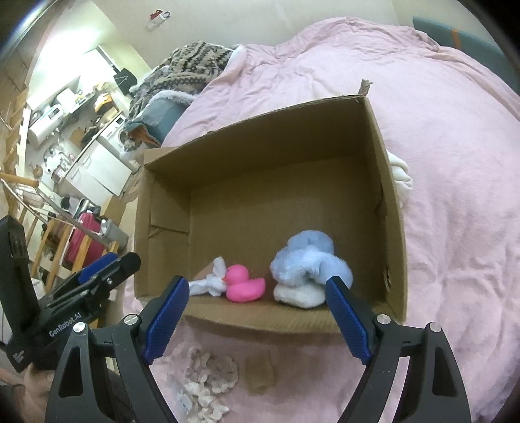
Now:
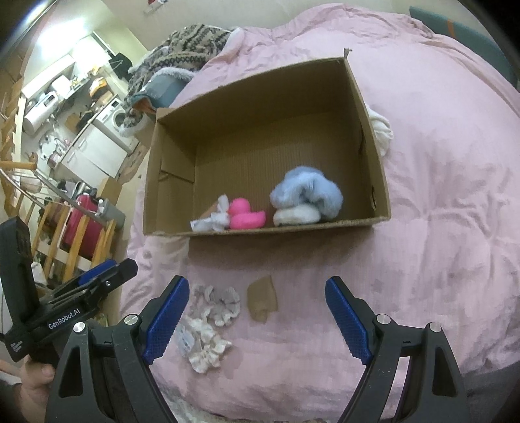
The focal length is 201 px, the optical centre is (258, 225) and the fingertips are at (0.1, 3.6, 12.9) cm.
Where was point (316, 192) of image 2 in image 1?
[322, 276]
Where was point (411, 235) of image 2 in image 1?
[424, 308]
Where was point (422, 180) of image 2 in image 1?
[439, 235]
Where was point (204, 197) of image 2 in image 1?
[200, 252]
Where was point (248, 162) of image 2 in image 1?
[248, 217]
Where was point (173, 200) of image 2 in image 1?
[165, 257]
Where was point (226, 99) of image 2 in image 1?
[224, 142]
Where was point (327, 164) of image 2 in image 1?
[338, 224]
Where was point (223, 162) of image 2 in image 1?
[220, 214]
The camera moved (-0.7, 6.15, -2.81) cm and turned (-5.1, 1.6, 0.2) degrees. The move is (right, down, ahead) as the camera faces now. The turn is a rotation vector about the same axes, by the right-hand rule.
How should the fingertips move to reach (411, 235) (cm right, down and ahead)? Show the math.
In image 1: (424, 308)
Lens distortion: too large to triangulate
Depth ≈ 17.8 cm
Right of the camera ≈ 17.4 cm
Down from the camera ≈ 1.1 cm
From the fingertips = (right, down, depth) − fingertips = (17.4, 1.1, 17.8) − (0.1, 3.6, 12.9) = (17.3, -2.5, 4.9) cm
Between the fingers? no
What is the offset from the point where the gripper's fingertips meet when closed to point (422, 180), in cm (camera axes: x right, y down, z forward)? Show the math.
In image 1: (439, 235)
Lens distortion: too large to triangulate
Depth ≈ 20.1 cm
Right of the camera ≈ 22.5 cm
Down from the camera ≈ -6.1 cm
From the fingertips = (right, down, depth) − fingertips = (22.5, -6.1, 20.1) − (0.1, 3.6, 12.9) = (22.4, -9.7, 7.2) cm
Between the fingers? no
